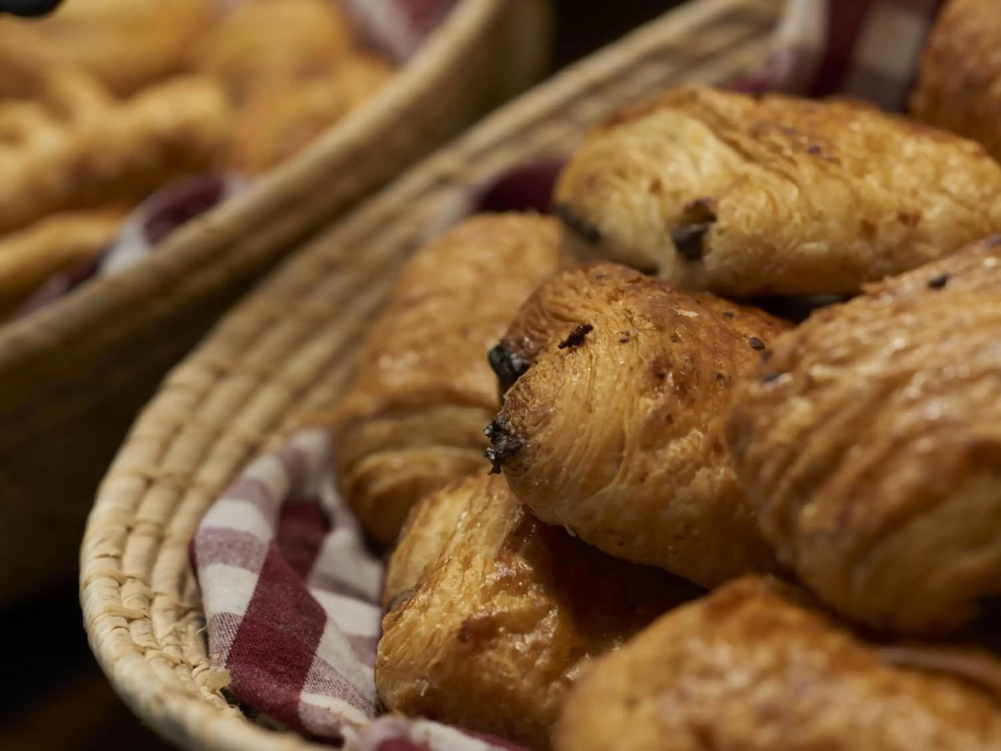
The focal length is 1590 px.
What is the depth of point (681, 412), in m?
0.30
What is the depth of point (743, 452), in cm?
27.6
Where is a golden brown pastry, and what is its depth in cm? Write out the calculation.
Position in the image: (434, 364)
Endpoints: (362, 524), (513, 214)
Span in the image = √((513 - 362)² + (524 - 214)²) = 345 px
Real span ≈ 8.5 cm
Depth = focal length · real span / span in the image = 1590 · 8.5 / 345 = 39.2 cm
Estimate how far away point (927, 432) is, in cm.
25.7
